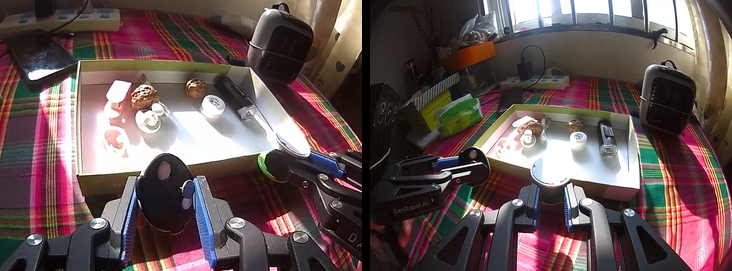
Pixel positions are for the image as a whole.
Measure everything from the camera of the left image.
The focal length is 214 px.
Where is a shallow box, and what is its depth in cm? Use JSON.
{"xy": [111, 184], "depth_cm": 15.0}
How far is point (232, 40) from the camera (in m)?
0.481
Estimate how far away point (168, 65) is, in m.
0.259
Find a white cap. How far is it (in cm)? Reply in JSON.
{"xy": [213, 105], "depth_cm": 24.1}
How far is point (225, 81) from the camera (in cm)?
28.0
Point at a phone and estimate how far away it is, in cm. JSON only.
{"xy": [40, 59], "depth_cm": 25.5}
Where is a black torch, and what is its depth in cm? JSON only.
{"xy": [238, 95], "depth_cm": 26.5}
